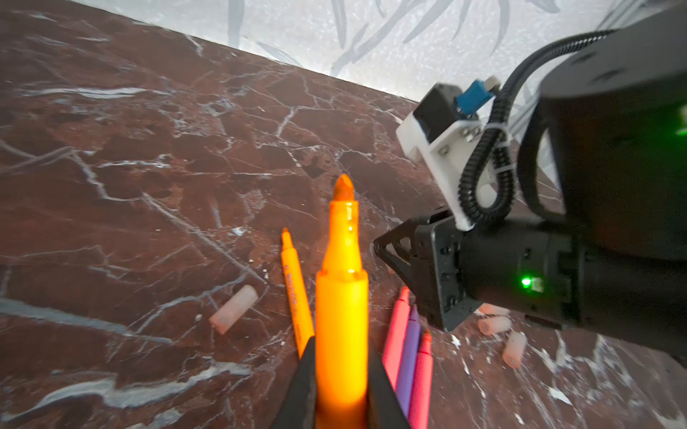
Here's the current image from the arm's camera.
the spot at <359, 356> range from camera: 65 mm
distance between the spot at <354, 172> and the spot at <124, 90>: 298 mm
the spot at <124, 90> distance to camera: 288 mm
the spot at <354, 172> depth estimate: 355 mm
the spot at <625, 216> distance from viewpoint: 81 mm
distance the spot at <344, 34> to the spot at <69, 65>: 422 mm
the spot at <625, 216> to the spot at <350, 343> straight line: 100 mm
